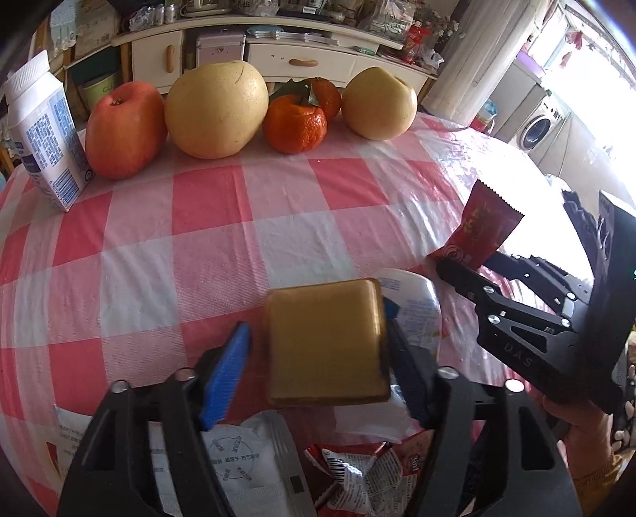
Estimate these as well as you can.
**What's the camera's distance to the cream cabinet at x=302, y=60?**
34.6 inches.

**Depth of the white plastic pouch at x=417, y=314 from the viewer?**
4.8 inches.

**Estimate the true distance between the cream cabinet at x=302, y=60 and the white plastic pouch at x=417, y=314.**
49.9 inches.

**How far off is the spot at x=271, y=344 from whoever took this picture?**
4.2 inches.

